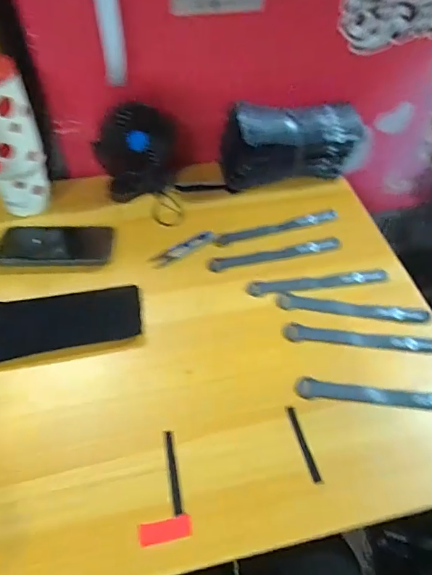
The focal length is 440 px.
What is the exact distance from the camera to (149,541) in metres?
0.413

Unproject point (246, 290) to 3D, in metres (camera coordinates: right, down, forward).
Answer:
(0.043, 0.005, 0.603)

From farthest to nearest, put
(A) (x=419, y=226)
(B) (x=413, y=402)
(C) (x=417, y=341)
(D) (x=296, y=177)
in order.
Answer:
(A) (x=419, y=226) → (D) (x=296, y=177) → (C) (x=417, y=341) → (B) (x=413, y=402)

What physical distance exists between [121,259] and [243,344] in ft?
0.717

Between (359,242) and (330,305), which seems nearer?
(330,305)

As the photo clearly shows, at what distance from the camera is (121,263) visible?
625 millimetres

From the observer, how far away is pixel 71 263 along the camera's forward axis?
0.628 m

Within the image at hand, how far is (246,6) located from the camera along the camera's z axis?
591 mm

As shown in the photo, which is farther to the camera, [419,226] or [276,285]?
[419,226]

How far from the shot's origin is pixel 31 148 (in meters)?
0.616

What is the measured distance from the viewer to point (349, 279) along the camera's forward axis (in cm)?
61.4

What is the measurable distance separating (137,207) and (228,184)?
158mm

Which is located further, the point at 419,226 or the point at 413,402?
the point at 419,226

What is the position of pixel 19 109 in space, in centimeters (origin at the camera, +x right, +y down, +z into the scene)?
(-26.0, -23.5, 57.6)

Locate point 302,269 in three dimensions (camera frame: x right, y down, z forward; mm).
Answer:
(124, -25, 625)

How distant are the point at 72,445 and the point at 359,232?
1.635 ft

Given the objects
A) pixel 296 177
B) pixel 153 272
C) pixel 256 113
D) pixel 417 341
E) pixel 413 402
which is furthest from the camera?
pixel 296 177

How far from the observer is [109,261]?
62.9 cm

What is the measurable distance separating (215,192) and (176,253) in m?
0.160

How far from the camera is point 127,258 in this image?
63.1 cm

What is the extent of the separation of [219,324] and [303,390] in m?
0.135

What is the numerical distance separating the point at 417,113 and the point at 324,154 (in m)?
0.263

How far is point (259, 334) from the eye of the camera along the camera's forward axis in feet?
1.841
